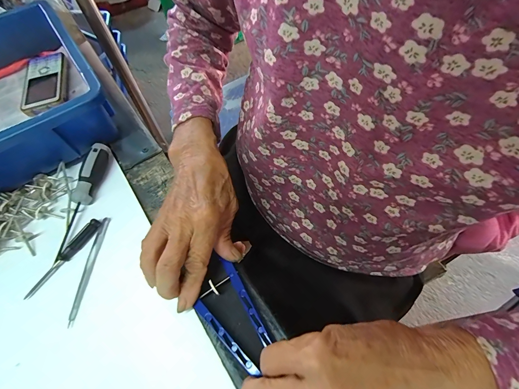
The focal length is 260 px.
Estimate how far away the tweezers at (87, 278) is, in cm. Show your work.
Edge pixels: (106, 217), (67, 327)
Actual size across the view ≈ 11.9 cm
Apparent size = √((106 − 67)² + (327 − 217)²) = 117 px
Depth = focal length × actual size / apparent size = 260 × 11.9 / 117 = 26.4 cm
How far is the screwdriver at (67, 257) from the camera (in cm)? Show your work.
Edge pixels: (99, 220), (24, 299)
Actual size across the view ≈ 11.3 cm
Apparent size = √((99 − 24)² + (299 − 220)²) = 109 px
Depth = focal length × actual size / apparent size = 260 × 11.3 / 109 = 27.0 cm
